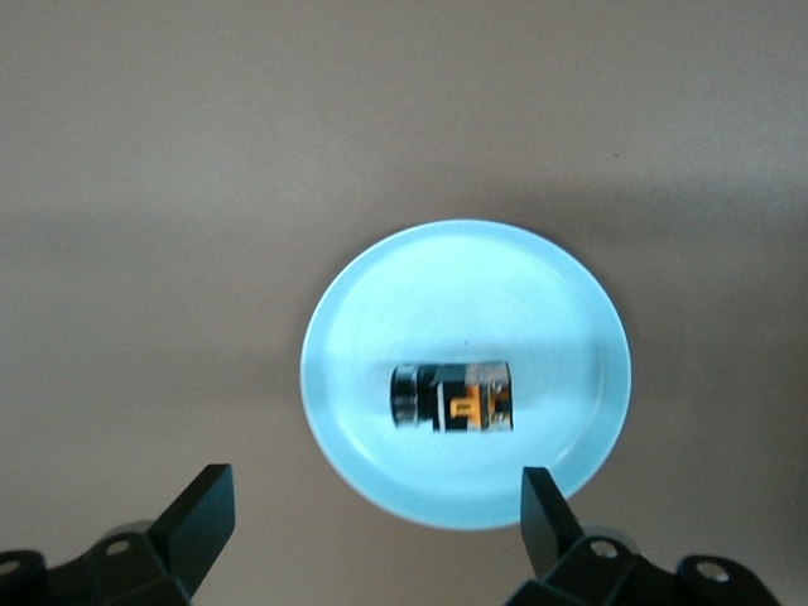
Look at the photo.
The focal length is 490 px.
Left or right: where is the light blue plate @ (467, 284) relative to the jaws? Use a full sentence.
In this image, the light blue plate @ (467, 284) sits on the gripper's right.
For pointing straight at the light blue plate @ (467, 284), is the needed shift up or down in the camera frame? Use a full sentence.
Per the wrist feed, pointing the jaws at the light blue plate @ (467, 284) needs a move up.
I want to know how far the orange switch @ (453, 395) is from the camera. Report lengths in centimeters. Use a full sentence.
The orange switch @ (453, 395) has a depth from the camera of 26.1 centimetres.
Approach-axis distance from fingertips to the light blue plate @ (467, 284), please. Report lengths in centimeters. Use a full sentence.
The axial distance from the jaws to the light blue plate @ (467, 284) is 11.7 centimetres.
What planar nudge makes the fingers point straight at the orange switch @ (453, 395)? Report lengths in centimeters. Use a full sentence.
The end effector points straight at the orange switch @ (453, 395) after shifting 3.5 centimetres to the right and 0.7 centimetres up.
